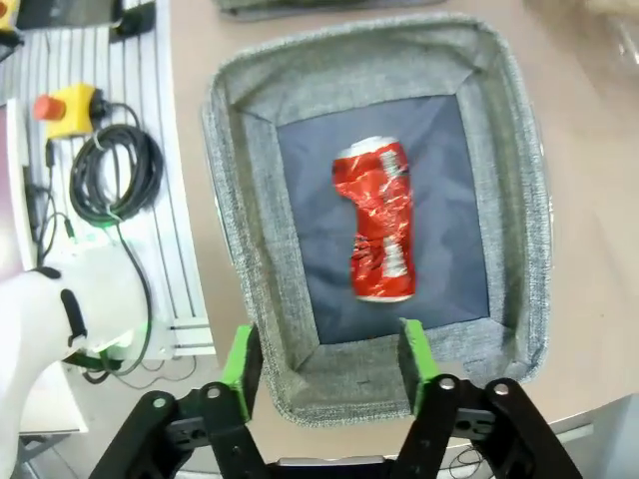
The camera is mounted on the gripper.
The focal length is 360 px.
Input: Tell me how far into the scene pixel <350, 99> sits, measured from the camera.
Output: Pixel <350, 99> sits about 29.1 cm away.
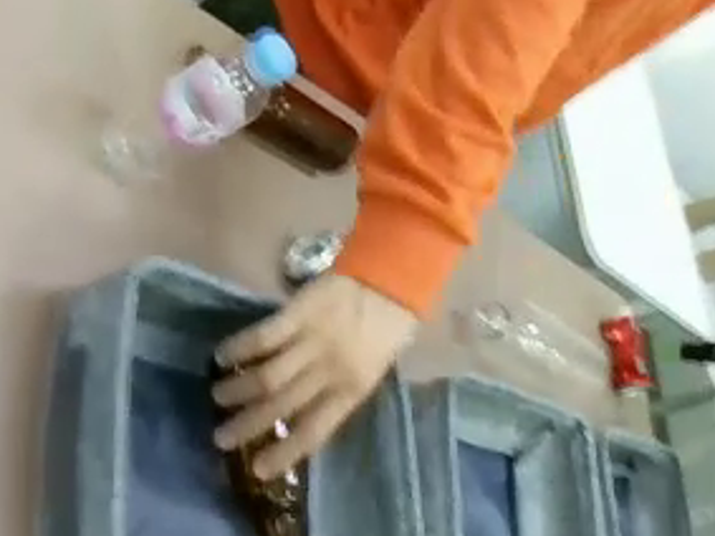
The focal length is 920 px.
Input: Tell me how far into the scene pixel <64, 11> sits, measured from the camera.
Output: Pixel <64, 11> sits about 68.3 cm away.
